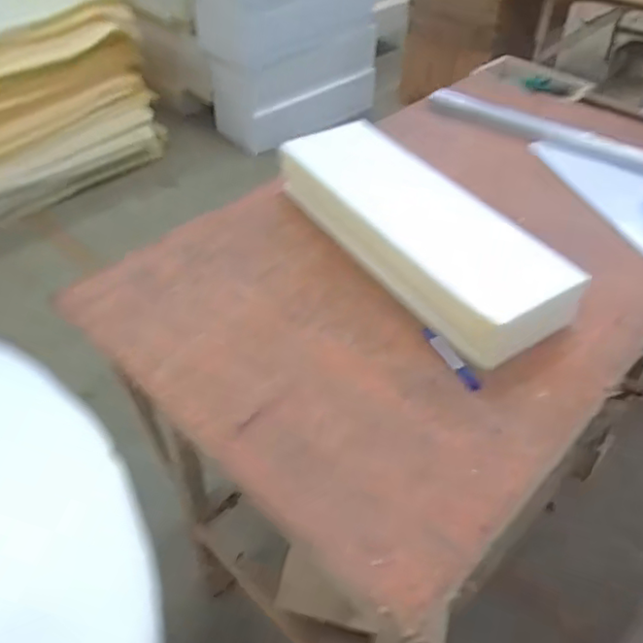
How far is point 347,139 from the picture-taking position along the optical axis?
113.2 centimetres

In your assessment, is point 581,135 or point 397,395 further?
point 581,135

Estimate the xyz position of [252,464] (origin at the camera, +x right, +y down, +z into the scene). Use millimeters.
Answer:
(-89, 183, 768)

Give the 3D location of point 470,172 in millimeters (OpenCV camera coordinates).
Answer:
(318, -318, 1282)

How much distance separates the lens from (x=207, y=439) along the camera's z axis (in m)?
0.79

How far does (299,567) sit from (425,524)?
390 mm

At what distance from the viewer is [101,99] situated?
2608mm

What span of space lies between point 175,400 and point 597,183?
95.4 cm

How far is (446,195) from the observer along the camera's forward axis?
1048 millimetres

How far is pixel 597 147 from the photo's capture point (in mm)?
1269

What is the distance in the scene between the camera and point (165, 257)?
3.422 ft

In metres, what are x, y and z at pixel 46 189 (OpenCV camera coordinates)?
(-1.105, -0.528, 2.414)

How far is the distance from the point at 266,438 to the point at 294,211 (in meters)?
0.52

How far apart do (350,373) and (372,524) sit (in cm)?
22.2

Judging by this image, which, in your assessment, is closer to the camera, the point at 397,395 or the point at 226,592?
the point at 397,395

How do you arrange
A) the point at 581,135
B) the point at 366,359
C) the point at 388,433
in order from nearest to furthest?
the point at 388,433, the point at 366,359, the point at 581,135

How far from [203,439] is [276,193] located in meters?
0.60

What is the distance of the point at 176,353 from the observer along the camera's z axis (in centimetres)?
88.2

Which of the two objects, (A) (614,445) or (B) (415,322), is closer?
(B) (415,322)

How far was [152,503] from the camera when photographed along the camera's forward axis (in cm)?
124.1

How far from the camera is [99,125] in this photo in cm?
259.8

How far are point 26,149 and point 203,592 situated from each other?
1.85 m

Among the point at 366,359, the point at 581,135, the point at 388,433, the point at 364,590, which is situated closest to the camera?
the point at 364,590
